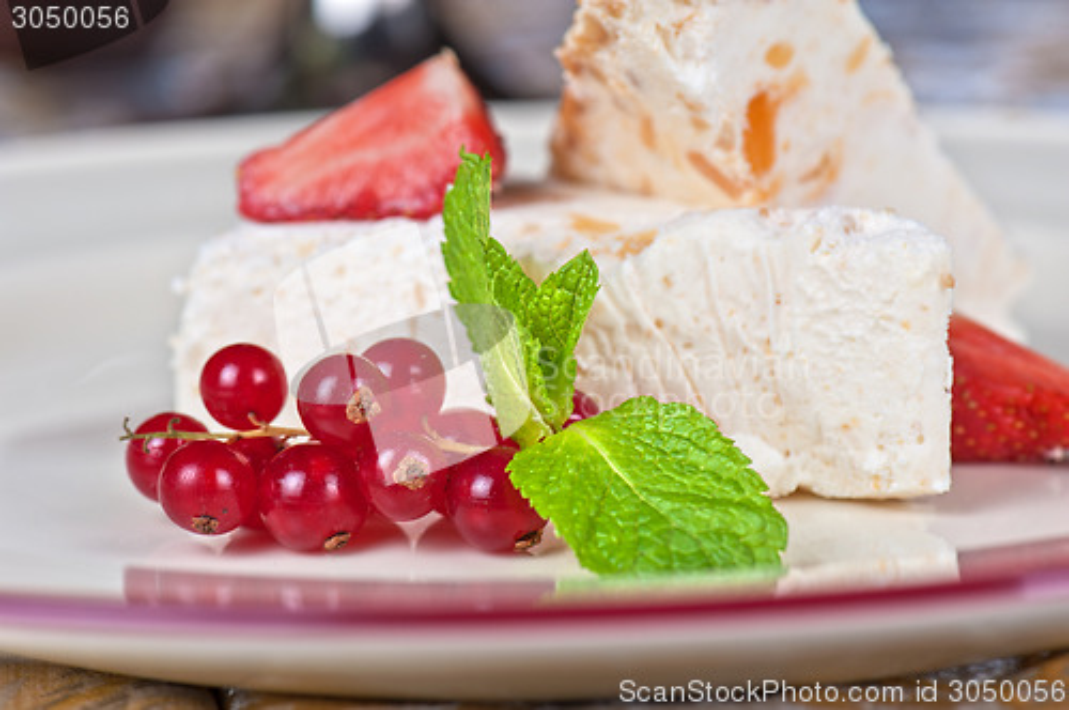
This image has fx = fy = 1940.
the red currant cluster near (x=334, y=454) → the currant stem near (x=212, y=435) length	1.1 cm
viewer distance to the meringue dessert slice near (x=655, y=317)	18.6 cm
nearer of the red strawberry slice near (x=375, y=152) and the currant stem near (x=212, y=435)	The currant stem
